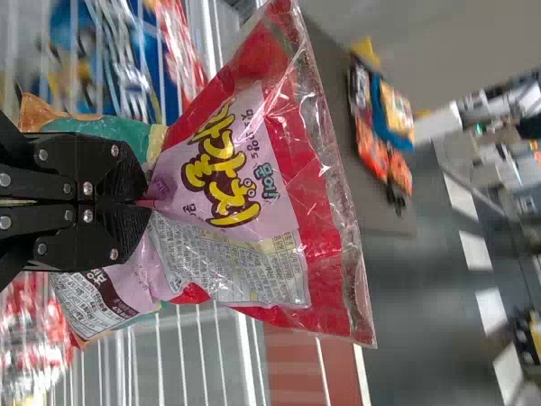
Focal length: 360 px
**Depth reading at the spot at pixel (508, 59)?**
Around 5.3 feet.

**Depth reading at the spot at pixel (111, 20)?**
Around 1.4 feet.

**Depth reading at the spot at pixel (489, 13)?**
Around 4.5 feet.

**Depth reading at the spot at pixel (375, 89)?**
Around 4.3 feet.

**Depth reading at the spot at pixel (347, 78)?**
Around 4.4 feet.

